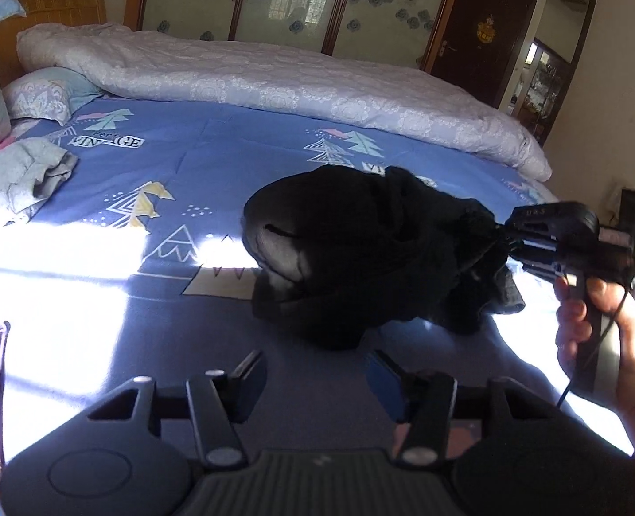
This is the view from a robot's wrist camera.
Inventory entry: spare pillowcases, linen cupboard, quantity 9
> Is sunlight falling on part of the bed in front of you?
Yes, it is.
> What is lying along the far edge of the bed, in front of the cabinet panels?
It is a pale, patterned quilt.
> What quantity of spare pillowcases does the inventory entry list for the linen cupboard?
The entry lists 9 spare pillowcases.
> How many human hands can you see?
I can see one human hand, at the right side of the view.
> Which is closer: the point at (x=367, y=252), the spot at pixel (x=90, y=95)?
the point at (x=367, y=252)
> Is the blue patterned bedsheet at (x=208, y=163) nearer to the camera than the pale quilt at (x=269, y=82), or the other way round?
the blue patterned bedsheet
